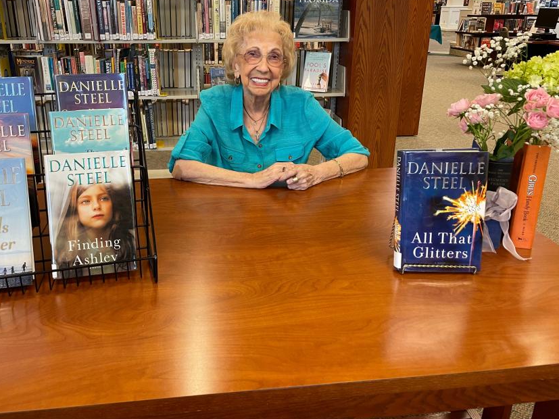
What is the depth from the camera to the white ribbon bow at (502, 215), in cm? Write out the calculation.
Edges: (503, 187), (518, 260)
True size across the view ≈ 16.2 cm
Size in pixels = √((518 − 503)² + (260 − 187)²) = 75 px
Focal length ≈ 480 px
Distance = focal length × true size / size in pixels = 480 × 16.2 / 75 = 103.7 cm
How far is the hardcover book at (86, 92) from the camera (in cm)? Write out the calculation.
Edges: (55, 93), (127, 90)
True size across the view ≈ 17.6 cm
Size in pixels = √((127 − 55)² + (93 − 90)²) = 72 px
Distance = focal length × true size / size in pixels = 480 × 17.6 / 72 = 117.3 cm
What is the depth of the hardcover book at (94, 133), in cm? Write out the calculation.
Edges: (50, 132), (129, 129)
True size across the view ≈ 16.3 cm
Size in pixels = √((129 − 50)² + (132 − 129)²) = 79 px
Distance = focal length × true size / size in pixels = 480 × 16.3 / 79 = 99.0 cm
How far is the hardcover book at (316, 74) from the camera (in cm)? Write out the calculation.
Edges: (319, 51), (313, 92)
True size across the view ≈ 33.4 cm
Size in pixels = √((319 − 313)² + (92 − 51)²) = 41 px
Distance = focal length × true size / size in pixels = 480 × 33.4 / 41 = 391.0 cm
